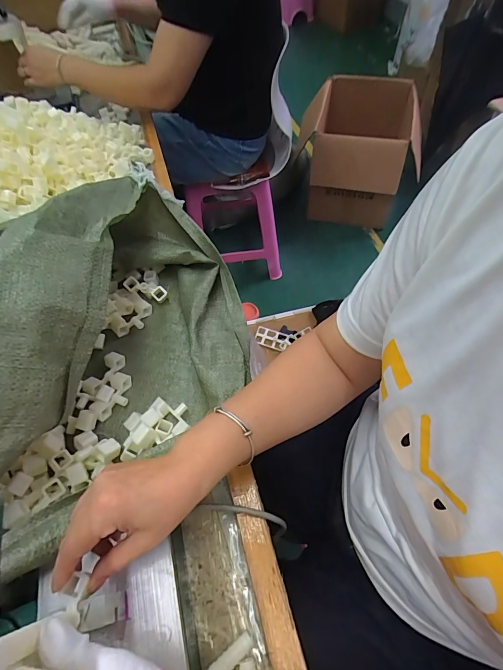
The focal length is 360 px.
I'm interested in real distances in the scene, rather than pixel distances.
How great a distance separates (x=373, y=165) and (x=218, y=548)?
1.367m

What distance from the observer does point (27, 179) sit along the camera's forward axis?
24.94 inches

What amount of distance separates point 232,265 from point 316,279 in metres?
0.388

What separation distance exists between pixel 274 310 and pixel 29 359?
4.114ft

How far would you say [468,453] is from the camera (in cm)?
22.3

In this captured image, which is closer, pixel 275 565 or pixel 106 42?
pixel 275 565

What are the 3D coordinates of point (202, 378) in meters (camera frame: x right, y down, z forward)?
(-0.061, 0.055, 0.445)

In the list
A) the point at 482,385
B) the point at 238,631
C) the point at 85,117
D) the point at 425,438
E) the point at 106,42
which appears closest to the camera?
the point at 482,385

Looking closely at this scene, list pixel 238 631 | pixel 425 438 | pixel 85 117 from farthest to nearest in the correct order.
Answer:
pixel 85 117 > pixel 238 631 > pixel 425 438

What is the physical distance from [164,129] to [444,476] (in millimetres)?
1031

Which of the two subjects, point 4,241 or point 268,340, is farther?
point 268,340

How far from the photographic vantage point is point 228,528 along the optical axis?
37.9 cm

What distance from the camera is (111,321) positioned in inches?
20.43

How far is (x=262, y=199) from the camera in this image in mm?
1205

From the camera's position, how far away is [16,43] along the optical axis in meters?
0.823

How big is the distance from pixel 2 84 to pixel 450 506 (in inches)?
47.17

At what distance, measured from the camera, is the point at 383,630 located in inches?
14.64

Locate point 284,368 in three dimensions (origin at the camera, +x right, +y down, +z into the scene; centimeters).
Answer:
(3.4, 3.5, 37.4)

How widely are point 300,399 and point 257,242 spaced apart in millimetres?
1487

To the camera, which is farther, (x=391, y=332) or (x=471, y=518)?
(x=391, y=332)

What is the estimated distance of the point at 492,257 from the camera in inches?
8.25

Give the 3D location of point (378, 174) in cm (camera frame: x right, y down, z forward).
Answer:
(47.5, -60.1, 134.0)

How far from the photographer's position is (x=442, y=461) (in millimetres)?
243
